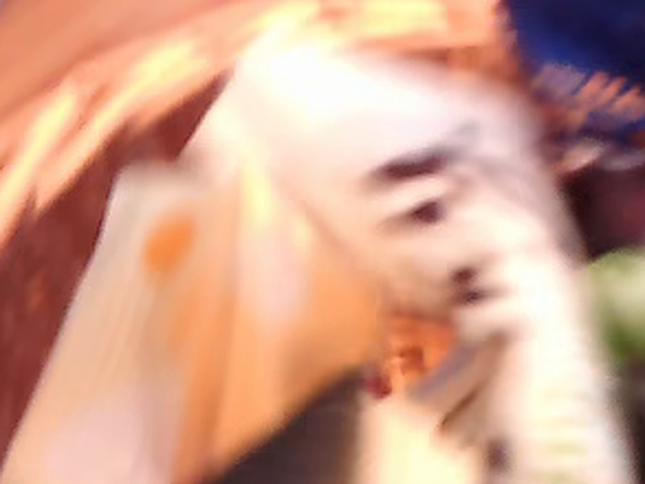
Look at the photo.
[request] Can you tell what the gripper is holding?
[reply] No, it's too blurry to tell.
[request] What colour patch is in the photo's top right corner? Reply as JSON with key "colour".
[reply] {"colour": "dark blue"}
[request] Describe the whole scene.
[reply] The photo is a very blurry close-up, so most things are hard to identify. A large whitish shape with dark marks fills the middle and right, beside a pale orange and cream shape with an orange spot on the left. Behind them are reddish-brown and orange areas, with a bit of green at the right edge.
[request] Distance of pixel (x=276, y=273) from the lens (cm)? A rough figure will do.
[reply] 11 cm
